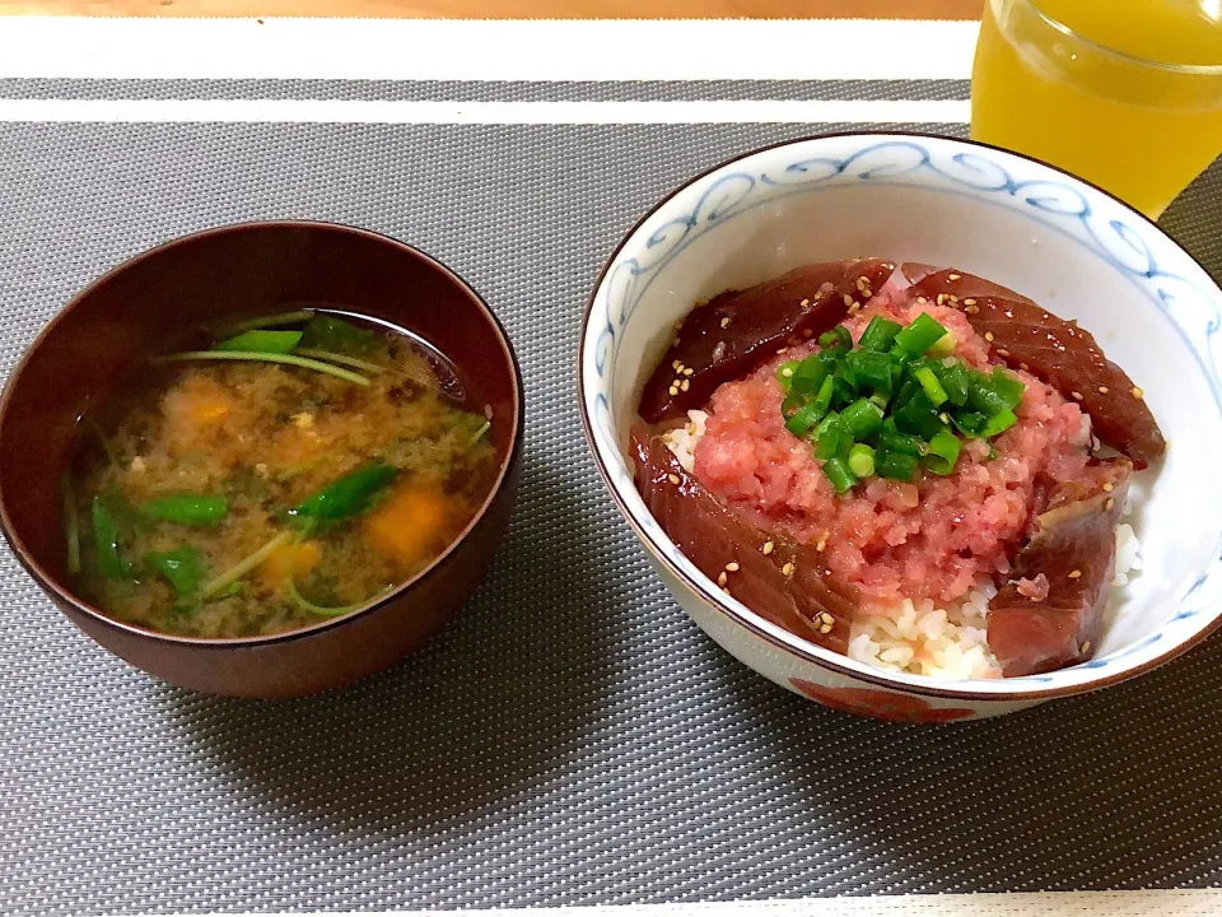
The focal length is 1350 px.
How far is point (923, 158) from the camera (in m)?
0.309
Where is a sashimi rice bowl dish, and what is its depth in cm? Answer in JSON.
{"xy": [900, 468], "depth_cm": 28.1}
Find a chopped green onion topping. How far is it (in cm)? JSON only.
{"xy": [894, 400], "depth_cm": 28.9}
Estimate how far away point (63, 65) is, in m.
0.415
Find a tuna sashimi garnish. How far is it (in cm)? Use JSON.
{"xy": [1050, 355], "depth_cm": 30.6}
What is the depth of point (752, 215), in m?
0.310
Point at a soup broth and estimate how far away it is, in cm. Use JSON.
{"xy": [275, 476], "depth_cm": 30.3}
